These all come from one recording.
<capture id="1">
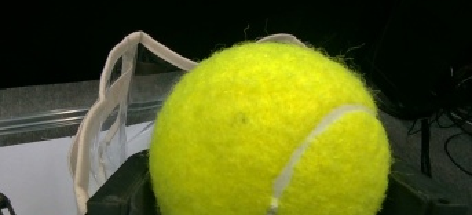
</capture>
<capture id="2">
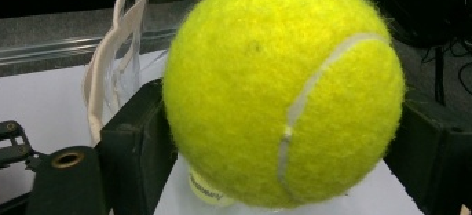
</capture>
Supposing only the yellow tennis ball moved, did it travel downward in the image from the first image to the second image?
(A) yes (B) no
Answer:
B
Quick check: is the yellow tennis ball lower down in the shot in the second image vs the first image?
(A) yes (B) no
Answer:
B
